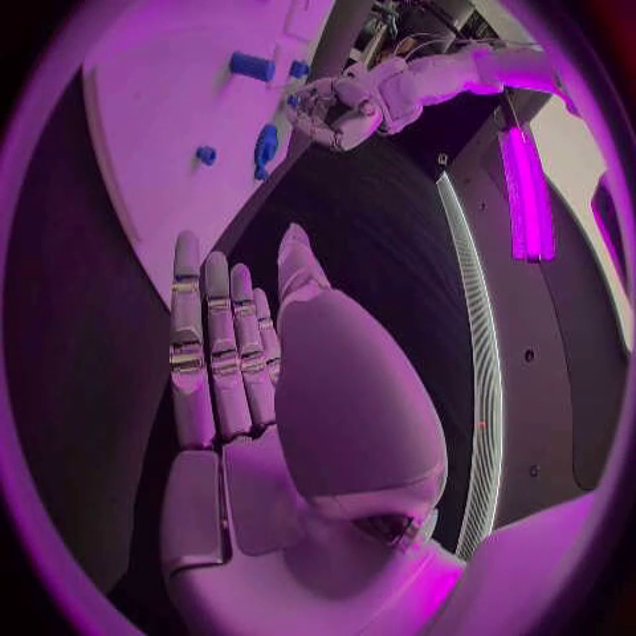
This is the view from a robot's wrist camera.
camera distance: point column 176, row 228 less than point column 239, row 207?
Yes.
how far apart point column 239, row 207 and point column 176, row 228
Answer in inches.
My estimate is 6.6 inches.
How much further from the lens than point column 220, row 149 is point column 282, row 125 in inches?
by 5.0 inches
please estimate depth for point column 220, row 171
Answer in inches.
About 6.8 inches from the camera.
